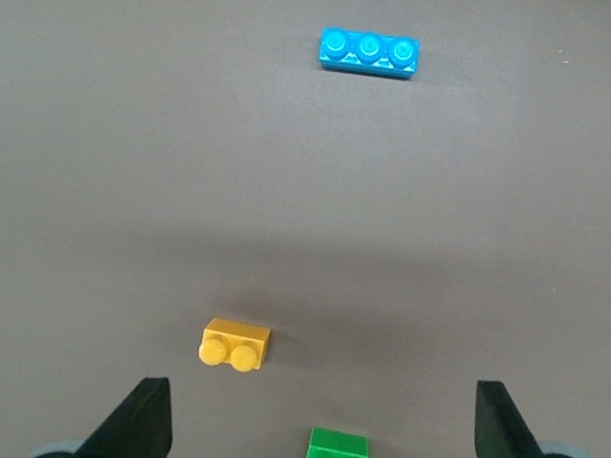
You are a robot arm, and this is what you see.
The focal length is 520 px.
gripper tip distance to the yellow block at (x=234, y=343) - 38.0 cm
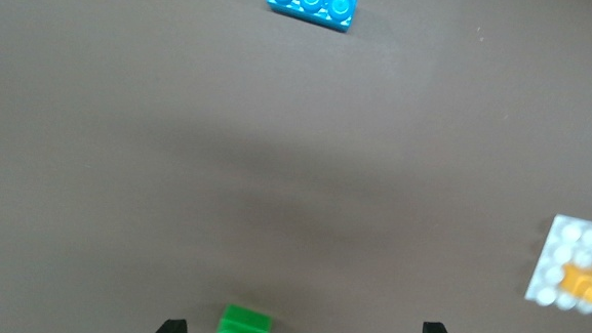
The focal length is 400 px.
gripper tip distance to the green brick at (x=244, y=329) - 39.0 cm
